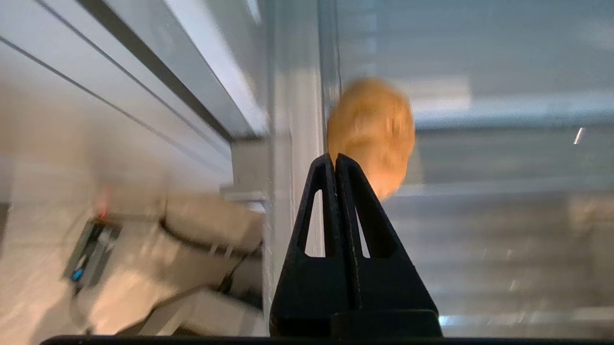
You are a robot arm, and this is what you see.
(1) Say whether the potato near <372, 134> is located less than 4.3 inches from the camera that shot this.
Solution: No
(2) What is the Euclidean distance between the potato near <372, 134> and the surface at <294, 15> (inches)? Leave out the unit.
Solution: 4.5
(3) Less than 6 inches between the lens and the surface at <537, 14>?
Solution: No
